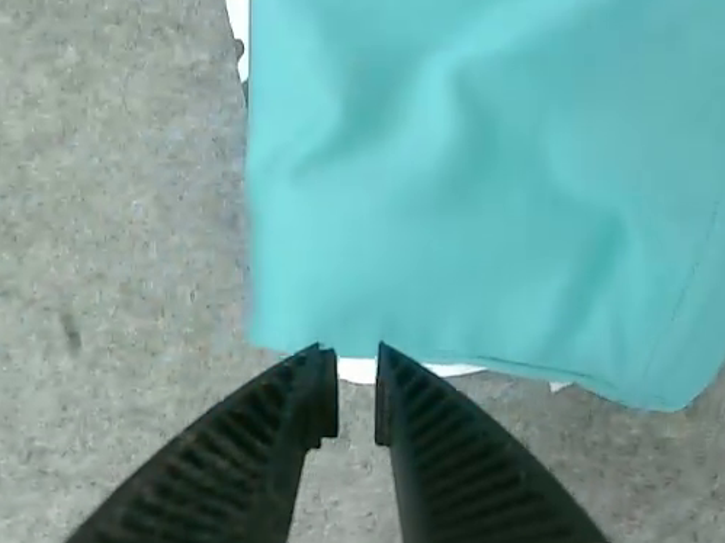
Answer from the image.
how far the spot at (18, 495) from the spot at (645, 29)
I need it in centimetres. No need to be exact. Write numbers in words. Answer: Twenty-eight centimetres.
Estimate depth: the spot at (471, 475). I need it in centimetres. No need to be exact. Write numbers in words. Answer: Ten centimetres.
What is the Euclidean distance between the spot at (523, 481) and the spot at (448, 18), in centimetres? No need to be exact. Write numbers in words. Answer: Fourteen centimetres.
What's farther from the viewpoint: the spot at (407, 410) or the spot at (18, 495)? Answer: The spot at (18, 495).
